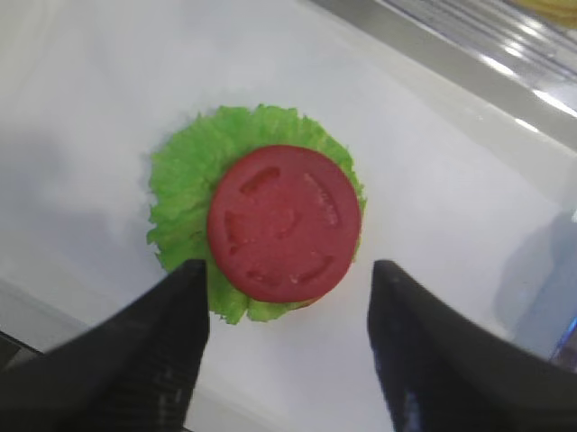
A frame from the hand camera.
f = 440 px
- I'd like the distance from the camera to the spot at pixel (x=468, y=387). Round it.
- approx. 6cm
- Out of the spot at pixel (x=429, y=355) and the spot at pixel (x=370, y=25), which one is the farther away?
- the spot at pixel (x=370, y=25)
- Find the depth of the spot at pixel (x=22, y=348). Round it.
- approx. 24cm
